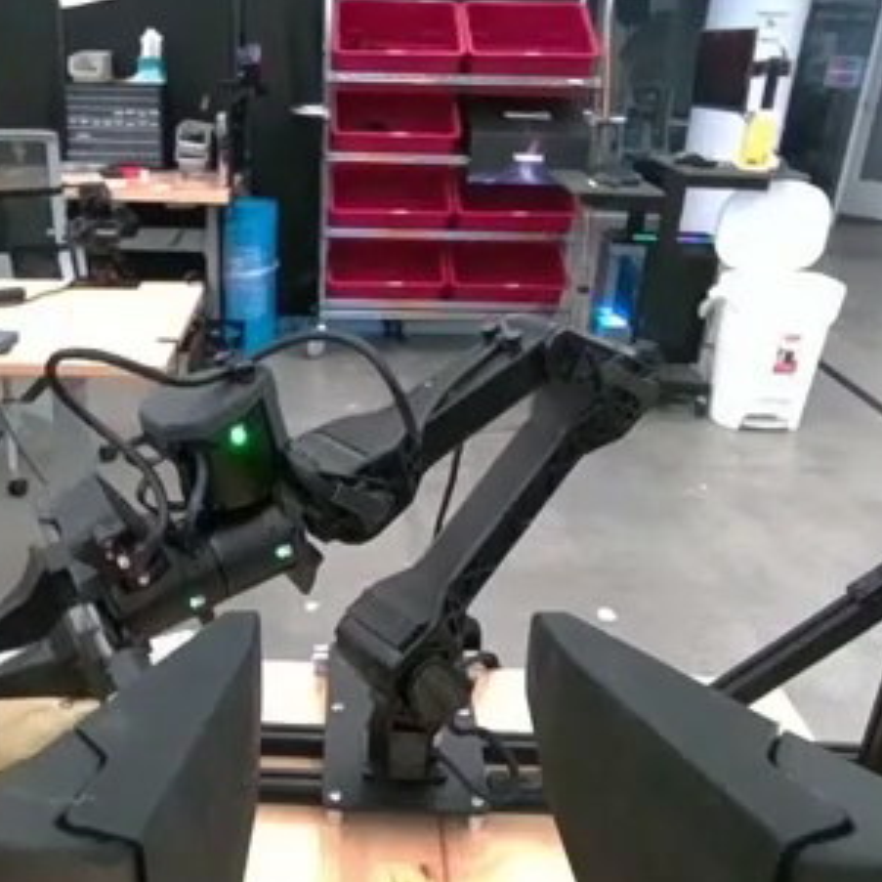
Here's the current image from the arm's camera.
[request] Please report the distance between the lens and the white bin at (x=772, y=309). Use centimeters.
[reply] 347.9 cm
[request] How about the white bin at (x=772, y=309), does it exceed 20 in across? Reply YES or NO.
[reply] NO
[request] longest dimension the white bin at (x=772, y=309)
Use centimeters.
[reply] 60.4 cm
